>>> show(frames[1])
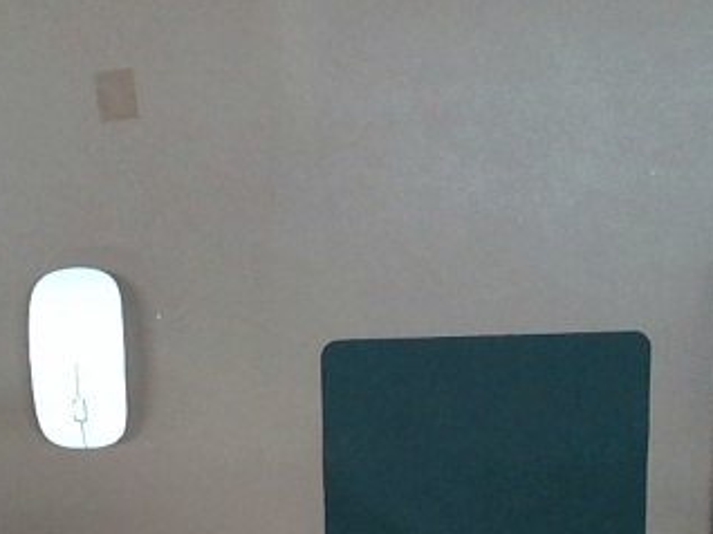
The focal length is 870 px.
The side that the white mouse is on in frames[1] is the left.
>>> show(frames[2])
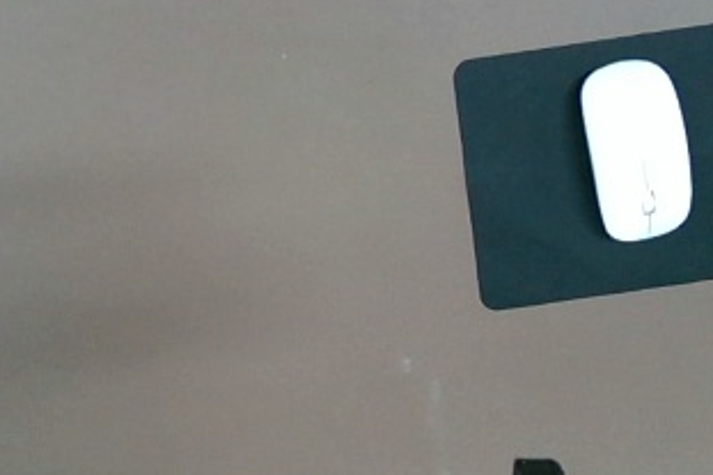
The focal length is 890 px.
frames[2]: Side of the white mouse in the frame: right.
